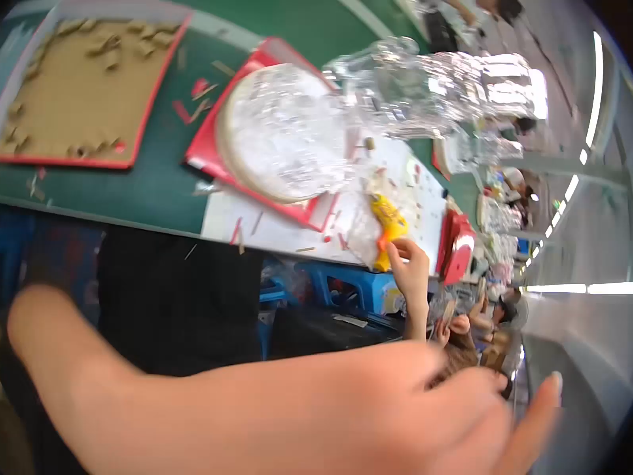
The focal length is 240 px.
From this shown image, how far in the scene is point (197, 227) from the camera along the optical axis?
292mm

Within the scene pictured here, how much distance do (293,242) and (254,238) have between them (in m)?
0.076

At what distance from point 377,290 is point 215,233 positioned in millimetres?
922

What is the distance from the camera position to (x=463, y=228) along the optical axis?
2.899 ft

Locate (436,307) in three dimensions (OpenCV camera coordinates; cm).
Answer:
(62.7, 35.1, 110.4)

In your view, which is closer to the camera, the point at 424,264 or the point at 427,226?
the point at 424,264

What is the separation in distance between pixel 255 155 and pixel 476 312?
241.2 centimetres

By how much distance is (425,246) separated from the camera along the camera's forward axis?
0.759 m

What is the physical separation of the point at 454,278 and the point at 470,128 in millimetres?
647

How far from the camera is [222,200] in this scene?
0.305 metres

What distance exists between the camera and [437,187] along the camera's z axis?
788mm

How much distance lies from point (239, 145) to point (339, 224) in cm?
25.2

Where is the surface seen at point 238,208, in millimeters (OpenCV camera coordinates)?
(-107, -41, 322)

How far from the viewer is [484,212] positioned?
54.04 inches

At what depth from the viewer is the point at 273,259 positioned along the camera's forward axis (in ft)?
3.830

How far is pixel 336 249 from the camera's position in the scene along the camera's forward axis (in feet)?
1.540

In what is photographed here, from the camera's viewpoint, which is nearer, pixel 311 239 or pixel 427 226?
pixel 311 239

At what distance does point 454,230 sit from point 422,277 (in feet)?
1.850

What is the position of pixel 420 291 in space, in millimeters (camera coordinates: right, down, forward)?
(191, 96, 406)

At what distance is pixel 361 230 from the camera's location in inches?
19.92
